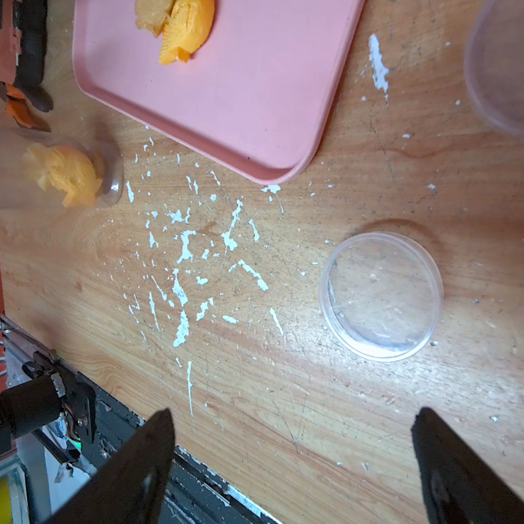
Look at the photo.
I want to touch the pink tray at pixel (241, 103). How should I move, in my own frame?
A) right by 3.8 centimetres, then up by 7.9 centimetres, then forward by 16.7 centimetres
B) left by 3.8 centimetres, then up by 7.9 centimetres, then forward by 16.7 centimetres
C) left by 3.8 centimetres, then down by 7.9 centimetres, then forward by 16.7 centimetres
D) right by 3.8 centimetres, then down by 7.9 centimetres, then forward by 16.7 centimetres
B
